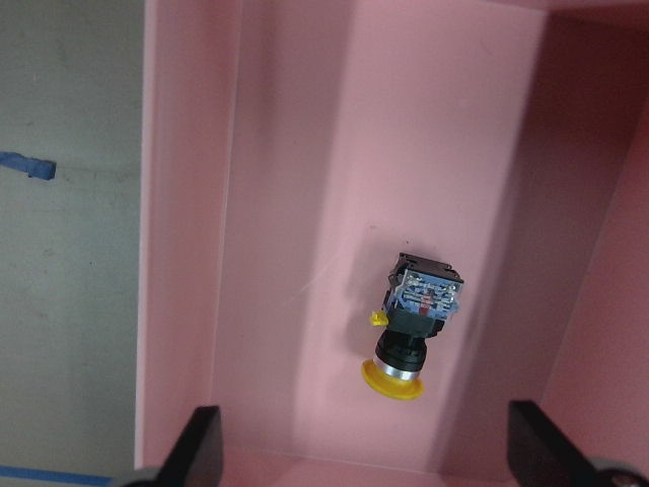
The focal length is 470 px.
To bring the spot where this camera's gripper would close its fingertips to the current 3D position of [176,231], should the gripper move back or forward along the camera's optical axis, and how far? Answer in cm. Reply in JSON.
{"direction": "forward", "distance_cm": 4.5}

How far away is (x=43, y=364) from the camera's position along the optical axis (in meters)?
0.32

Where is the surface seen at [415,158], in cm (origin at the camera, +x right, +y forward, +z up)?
(5.0, 26.1, 4.8)

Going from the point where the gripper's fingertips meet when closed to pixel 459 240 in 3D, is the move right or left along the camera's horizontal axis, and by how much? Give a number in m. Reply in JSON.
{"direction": "right", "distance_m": 0.066}

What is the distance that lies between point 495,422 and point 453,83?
0.22 metres

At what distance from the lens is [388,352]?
10.47 inches

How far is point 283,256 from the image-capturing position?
0.28m

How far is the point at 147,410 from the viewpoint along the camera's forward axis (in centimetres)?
20.5

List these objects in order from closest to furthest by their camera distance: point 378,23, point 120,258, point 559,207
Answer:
point 378,23
point 559,207
point 120,258

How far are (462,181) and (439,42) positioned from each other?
7.4cm

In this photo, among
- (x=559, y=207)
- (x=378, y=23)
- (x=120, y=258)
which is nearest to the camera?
(x=378, y=23)

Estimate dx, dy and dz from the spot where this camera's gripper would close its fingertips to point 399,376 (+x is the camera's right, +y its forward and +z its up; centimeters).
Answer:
(2.9, 10.6, -1.7)

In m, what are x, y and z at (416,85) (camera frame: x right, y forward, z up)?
(0.048, 0.250, 0.085)

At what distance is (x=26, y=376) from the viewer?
0.32 meters

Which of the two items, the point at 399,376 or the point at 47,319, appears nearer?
the point at 399,376

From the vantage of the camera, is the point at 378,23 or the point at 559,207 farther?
the point at 559,207

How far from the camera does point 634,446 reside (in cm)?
22.9

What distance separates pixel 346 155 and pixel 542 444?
0.587ft

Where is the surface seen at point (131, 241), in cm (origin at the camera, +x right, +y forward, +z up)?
(-11.8, 28.5, 0.2)

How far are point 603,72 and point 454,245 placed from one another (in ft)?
0.39

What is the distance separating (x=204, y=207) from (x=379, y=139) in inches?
3.98

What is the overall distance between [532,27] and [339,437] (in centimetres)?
27.3

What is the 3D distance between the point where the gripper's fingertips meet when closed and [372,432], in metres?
0.17

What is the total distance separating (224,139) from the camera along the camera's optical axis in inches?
10.10

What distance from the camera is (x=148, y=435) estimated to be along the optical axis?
0.21 meters

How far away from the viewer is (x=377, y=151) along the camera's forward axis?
10.26 inches

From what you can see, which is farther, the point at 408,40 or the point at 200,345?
the point at 200,345
